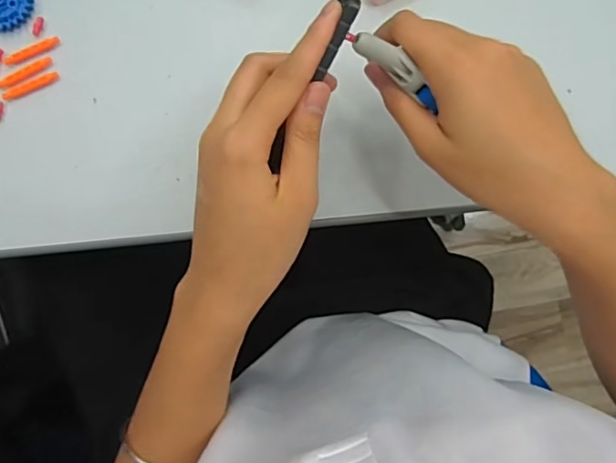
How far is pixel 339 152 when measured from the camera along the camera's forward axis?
14.97 inches

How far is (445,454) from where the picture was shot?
25.4 centimetres

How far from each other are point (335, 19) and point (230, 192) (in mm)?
101

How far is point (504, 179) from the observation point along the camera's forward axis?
268 mm

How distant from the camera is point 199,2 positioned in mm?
359

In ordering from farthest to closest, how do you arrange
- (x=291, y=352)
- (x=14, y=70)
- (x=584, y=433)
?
(x=291, y=352) → (x=14, y=70) → (x=584, y=433)

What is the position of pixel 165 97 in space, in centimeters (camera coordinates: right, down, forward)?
(-9.8, -9.4, 36.1)

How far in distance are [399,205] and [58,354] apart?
0.416 metres

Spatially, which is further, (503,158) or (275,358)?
(275,358)

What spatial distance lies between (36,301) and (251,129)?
0.433 m

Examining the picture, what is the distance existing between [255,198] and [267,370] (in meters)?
0.205

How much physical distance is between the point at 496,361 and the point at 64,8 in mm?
416

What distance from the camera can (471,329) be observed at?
55.7cm

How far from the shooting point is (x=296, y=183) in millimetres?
272

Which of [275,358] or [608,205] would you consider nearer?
[608,205]

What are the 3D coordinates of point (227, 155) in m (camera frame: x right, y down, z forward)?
(-0.039, -0.038, 0.259)

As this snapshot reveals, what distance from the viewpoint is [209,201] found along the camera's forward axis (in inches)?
10.75

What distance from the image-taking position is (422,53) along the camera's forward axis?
0.262 m

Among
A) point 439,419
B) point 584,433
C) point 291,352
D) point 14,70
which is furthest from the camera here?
point 291,352

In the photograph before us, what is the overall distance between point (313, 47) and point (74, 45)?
0.189 metres

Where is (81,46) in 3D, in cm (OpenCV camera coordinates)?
(-15.4, -12.8, 35.3)

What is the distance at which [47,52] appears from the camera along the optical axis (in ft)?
1.155

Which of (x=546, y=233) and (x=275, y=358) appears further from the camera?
(x=275, y=358)
